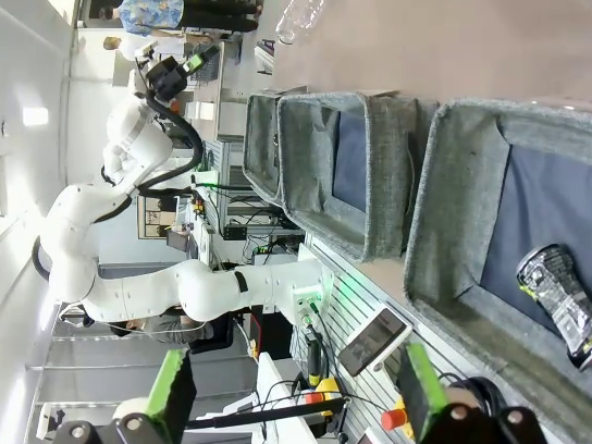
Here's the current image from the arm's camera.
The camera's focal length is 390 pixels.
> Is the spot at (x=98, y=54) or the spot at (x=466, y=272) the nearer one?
the spot at (x=466, y=272)
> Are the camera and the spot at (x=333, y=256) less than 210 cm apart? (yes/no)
yes
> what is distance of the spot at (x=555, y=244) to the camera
29 cm
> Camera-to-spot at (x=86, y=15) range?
428 cm
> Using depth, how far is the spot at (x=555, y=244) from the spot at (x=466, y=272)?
14 cm
